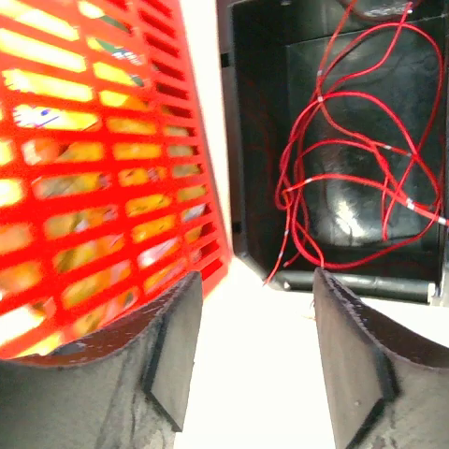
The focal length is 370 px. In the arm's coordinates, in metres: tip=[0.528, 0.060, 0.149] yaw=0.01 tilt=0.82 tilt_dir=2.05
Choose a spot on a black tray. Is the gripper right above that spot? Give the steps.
Black tray: at (258, 75)
Spot straight below the gripper: (335, 231)
Gap right in the picture ≈ -0.037 m
Gap up in the picture ≈ 0.097 m
Picture right, in the arm's axes = (cos(yaw), sin(yaw)) = (cos(0.01), sin(0.01)) = (1.000, 0.010)
Picture up, in the arm's axes = (-sin(yaw), cos(yaw)) = (-0.010, 1.000)
Move = gap right · picture right + gap up · picture up = -0.037 · (1.000, 0.010) + 0.097 · (-0.010, 1.000) = (-0.038, 0.097) m
Target = tip + move = (0.528, 0.060) + (-0.038, 0.097) = (0.490, 0.157) m
Length of the move = √((-0.038)² + 0.097²) = 0.104 m
Lined up (within 0.02 m)? 0.104 ≥ 0.02, so no
